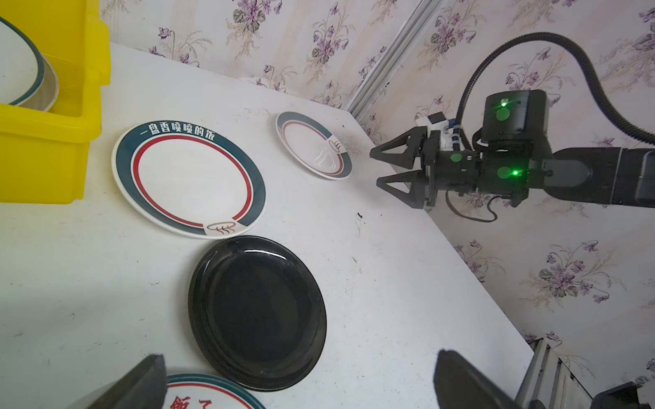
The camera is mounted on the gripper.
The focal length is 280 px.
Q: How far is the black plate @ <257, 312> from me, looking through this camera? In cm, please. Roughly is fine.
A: 28cm.
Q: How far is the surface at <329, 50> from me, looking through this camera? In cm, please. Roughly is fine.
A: 72cm.
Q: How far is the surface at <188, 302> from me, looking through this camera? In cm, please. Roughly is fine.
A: 23cm.
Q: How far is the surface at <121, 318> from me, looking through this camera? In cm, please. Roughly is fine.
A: 21cm.
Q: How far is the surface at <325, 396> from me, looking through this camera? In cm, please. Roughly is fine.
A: 27cm.
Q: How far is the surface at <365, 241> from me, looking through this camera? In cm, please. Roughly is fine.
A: 48cm.
